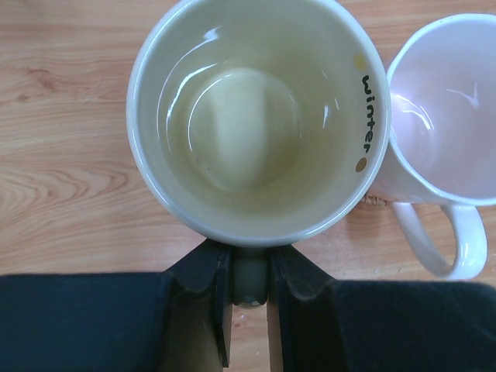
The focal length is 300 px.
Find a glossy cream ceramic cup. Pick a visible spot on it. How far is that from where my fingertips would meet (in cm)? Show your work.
Where the fingertips would meet: at (251, 226), depth ≈ 14.9 cm
Glossy cream ceramic cup: at (336, 155), depth ≈ 11.5 cm
Forward = object depth − fingertip depth = 11.5 − 14.9 = -3.4 cm
Right of the fingertips ≈ 3.3 cm
Down from the fingertips ≈ -3.1 cm
Straight-line distance = √(forward² + right² + down²) = √((-3.4)² + 3.3² + (-3.1)²) = 5.7 cm
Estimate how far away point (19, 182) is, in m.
0.218
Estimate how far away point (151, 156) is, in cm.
9.4
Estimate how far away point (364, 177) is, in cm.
9.6
